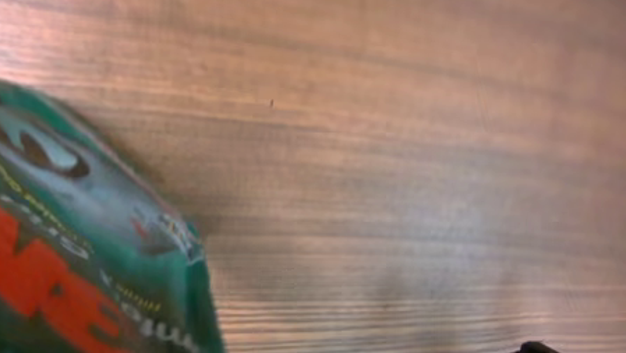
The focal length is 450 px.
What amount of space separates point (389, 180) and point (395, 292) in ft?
0.289

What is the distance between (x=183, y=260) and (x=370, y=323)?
0.504 ft

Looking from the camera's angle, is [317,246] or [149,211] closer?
[149,211]

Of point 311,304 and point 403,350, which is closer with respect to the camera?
point 311,304

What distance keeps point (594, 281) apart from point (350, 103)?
0.305 metres

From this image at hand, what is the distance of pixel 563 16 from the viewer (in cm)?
41.6

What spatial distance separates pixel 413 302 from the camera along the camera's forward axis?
36.0cm

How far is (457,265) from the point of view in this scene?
1.234 ft

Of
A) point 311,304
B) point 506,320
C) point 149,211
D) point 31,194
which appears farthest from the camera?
point 506,320

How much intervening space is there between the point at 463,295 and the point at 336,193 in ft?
0.481

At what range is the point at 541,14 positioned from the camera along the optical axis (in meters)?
0.407

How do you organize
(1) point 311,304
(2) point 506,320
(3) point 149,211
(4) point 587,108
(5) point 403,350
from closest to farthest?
(3) point 149,211 → (1) point 311,304 → (5) point 403,350 → (2) point 506,320 → (4) point 587,108

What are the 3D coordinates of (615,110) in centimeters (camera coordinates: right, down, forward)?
(28.9, -6.2, 44.3)

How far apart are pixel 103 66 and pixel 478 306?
0.341 metres

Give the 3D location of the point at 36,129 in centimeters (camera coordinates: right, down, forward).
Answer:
(-15.9, -2.7, 25.7)

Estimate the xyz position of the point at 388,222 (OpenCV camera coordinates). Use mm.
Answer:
(58, 36, 351)

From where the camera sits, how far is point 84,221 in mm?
256

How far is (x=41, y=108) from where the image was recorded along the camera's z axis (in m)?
0.261

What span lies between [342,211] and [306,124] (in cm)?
6.9

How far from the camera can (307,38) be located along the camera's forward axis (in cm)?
32.5

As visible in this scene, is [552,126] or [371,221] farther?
[552,126]

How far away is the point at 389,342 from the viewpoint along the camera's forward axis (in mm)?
352

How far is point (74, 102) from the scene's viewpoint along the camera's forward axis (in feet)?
0.885
